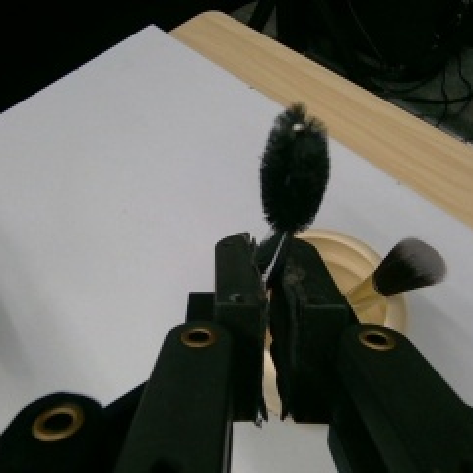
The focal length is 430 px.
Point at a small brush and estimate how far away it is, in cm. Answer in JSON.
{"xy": [410, 270], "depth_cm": 19.4}
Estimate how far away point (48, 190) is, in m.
0.441
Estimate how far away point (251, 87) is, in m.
0.474
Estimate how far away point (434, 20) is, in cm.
125.3
